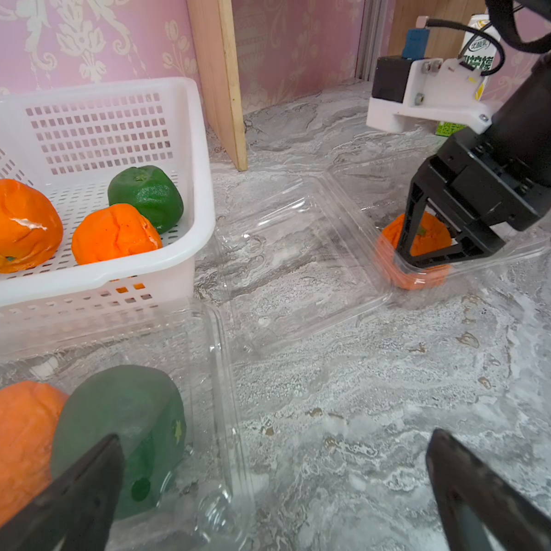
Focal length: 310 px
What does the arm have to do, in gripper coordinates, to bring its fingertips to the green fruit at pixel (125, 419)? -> Left 76 mm, then down 45 mm, then forward 45 mm
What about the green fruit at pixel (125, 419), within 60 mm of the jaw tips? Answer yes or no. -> No
